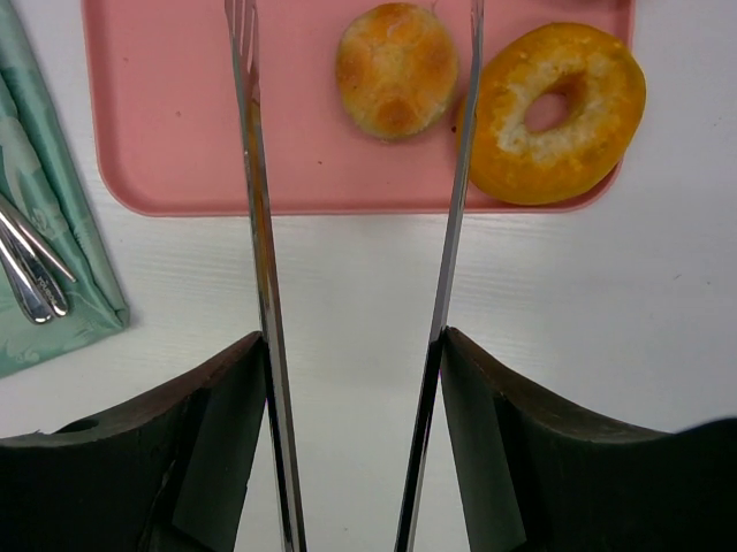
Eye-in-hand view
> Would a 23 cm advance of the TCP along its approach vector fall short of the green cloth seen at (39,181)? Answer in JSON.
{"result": false}
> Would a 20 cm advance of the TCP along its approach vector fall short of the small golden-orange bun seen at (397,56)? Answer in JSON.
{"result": false}
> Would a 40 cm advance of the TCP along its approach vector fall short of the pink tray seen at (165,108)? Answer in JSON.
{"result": false}
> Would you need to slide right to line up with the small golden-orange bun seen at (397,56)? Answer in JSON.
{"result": true}
